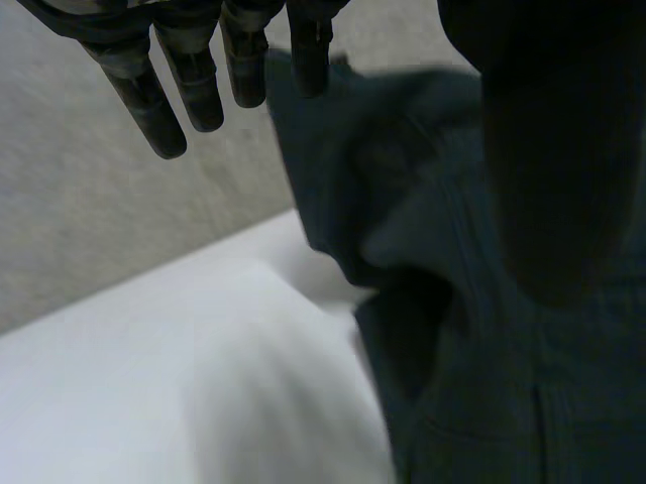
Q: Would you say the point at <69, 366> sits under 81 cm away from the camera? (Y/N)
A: Y
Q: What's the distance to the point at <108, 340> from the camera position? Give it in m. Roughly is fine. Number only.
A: 0.45
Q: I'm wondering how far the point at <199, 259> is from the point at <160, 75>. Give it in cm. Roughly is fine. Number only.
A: 28
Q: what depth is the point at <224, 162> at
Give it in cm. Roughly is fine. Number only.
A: 65
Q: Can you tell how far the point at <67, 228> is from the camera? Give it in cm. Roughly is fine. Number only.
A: 56
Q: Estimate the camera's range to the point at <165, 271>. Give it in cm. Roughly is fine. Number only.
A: 61
